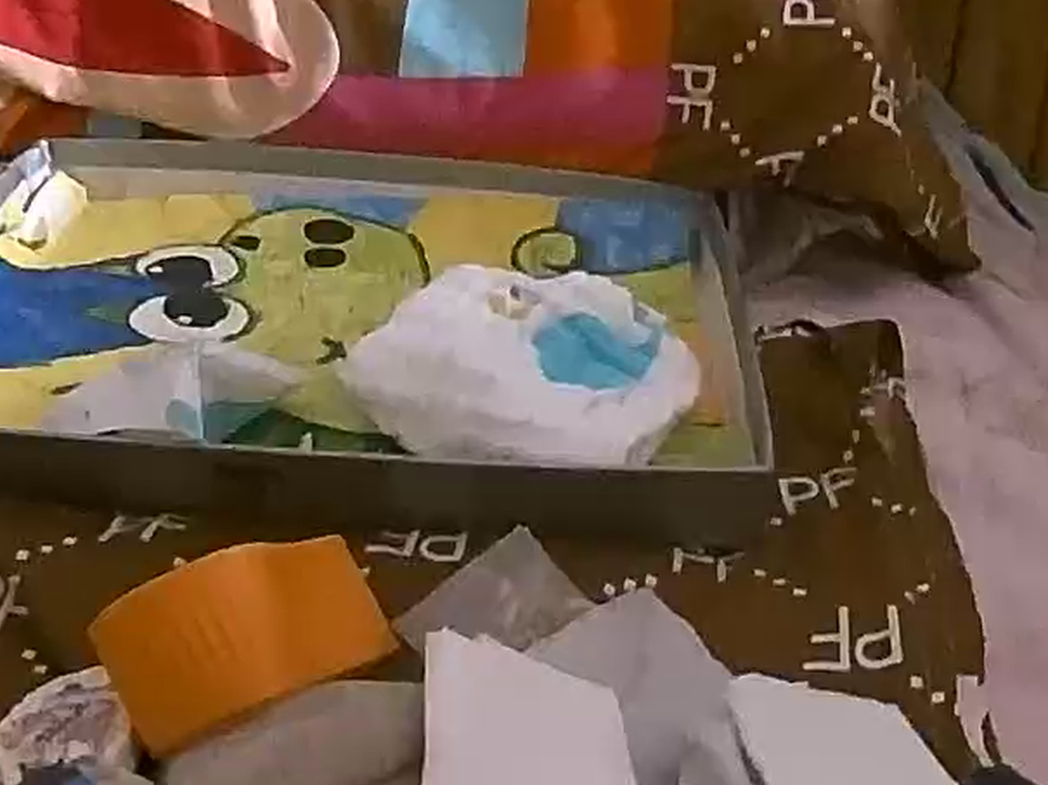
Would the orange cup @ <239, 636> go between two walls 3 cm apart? No.
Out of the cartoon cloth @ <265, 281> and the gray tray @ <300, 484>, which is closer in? The gray tray, I think.
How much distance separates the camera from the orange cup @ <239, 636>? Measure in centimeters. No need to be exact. That's 32 cm.
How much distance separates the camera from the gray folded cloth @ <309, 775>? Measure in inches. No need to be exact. The gray folded cloth @ <309, 775> sits about 12 in away.
